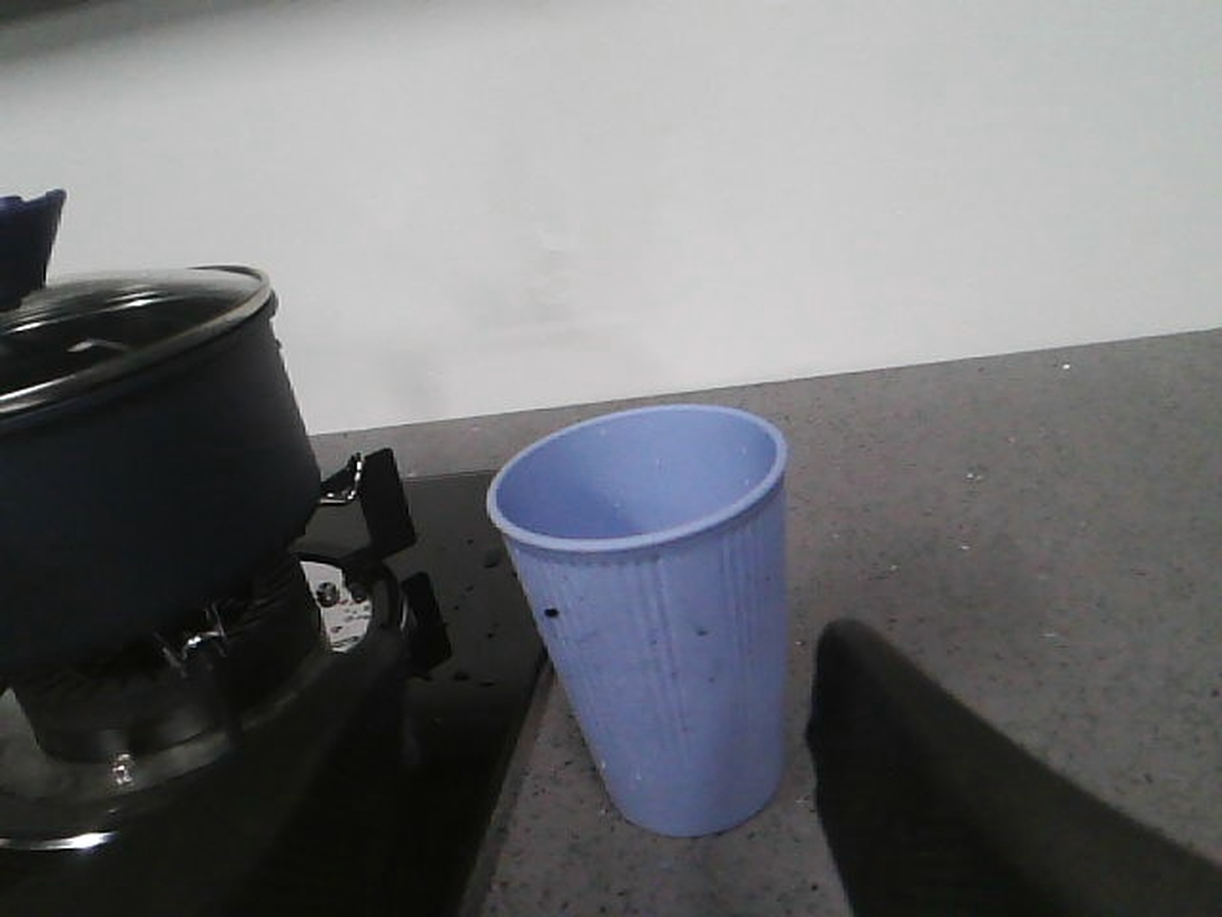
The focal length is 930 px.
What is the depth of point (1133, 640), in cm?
31.0
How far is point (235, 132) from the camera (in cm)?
57.5
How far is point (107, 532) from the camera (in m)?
0.274
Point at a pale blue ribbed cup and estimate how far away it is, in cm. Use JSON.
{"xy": [657, 614], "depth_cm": 22.8}
